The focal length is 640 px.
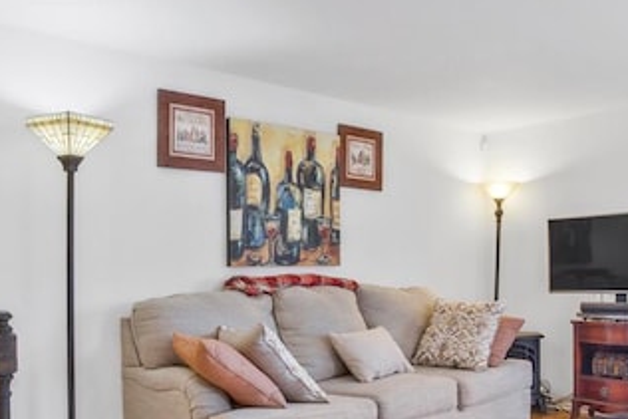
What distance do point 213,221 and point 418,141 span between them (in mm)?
2029

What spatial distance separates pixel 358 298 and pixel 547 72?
1.79 meters

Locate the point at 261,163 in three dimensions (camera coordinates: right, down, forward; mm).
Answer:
(-329, -271, 3985)

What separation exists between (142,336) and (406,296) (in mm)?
1849

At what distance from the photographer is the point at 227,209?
3815mm

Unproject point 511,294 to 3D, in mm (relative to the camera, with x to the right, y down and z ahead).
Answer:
(1640, 722, 5313)

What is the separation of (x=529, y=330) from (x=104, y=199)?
11.4ft

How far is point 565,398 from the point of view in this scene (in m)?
4.91

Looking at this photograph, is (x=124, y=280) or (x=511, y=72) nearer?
(x=124, y=280)

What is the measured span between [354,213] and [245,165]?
1.00m

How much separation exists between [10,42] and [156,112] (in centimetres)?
78

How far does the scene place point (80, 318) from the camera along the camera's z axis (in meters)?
3.18

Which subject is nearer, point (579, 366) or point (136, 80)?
point (136, 80)

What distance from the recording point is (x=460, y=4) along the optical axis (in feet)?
9.66

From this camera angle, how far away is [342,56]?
3631mm

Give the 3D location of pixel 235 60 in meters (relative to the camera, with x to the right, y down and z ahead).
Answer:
(-0.44, -0.82, 3.66)

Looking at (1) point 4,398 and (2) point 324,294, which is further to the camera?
(2) point 324,294

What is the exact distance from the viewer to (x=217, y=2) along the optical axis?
2.87 m

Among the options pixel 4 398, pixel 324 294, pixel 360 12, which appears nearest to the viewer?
pixel 4 398

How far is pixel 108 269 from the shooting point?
3.30 meters

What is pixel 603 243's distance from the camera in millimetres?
4679

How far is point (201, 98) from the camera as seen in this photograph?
3.75 meters

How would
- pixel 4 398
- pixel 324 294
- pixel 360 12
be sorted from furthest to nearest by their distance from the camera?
1. pixel 324 294
2. pixel 360 12
3. pixel 4 398
